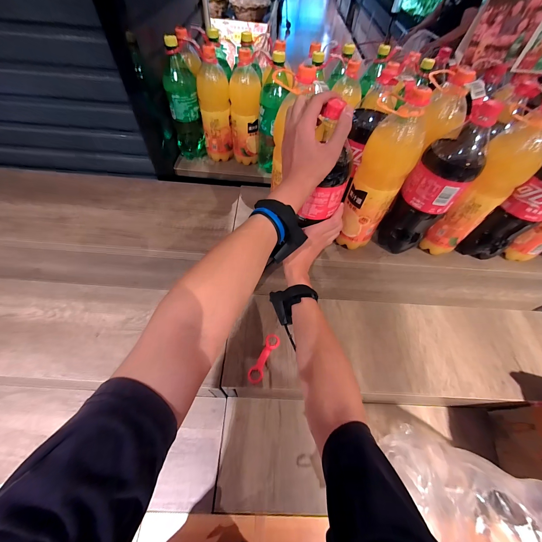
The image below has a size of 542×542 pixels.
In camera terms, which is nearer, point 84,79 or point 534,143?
point 534,143

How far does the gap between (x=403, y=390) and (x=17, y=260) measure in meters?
1.077

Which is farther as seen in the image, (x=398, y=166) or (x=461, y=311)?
(x=461, y=311)

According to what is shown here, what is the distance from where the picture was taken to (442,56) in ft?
2.285

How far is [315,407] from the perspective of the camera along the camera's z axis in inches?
13.55

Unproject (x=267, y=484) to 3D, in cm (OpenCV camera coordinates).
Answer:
(-1.0, 59.0, 67.1)

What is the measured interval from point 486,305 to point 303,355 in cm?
71.8

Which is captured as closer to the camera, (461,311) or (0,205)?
(0,205)

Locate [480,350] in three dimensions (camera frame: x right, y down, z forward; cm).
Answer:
(60.1, 22.9, 69.8)

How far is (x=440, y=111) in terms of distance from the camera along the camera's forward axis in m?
0.461

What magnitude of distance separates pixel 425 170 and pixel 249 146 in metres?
0.493

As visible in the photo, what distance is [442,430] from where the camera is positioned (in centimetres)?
76.2

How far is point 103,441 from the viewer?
6.34 inches

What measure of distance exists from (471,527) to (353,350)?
0.490 m

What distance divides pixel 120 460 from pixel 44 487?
0.039m

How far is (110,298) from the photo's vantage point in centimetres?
73.4

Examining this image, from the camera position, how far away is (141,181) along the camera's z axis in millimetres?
725

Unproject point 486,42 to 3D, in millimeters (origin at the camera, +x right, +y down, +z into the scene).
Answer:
(530, -562, 597)

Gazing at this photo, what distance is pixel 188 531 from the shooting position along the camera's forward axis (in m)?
0.616

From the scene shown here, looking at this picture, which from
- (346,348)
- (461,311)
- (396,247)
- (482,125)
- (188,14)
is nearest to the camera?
(482,125)

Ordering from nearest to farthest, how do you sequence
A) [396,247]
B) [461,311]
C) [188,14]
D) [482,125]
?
1. [482,125]
2. [396,247]
3. [461,311]
4. [188,14]

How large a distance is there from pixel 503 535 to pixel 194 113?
132.1 cm

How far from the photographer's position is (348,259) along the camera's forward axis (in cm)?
61.7
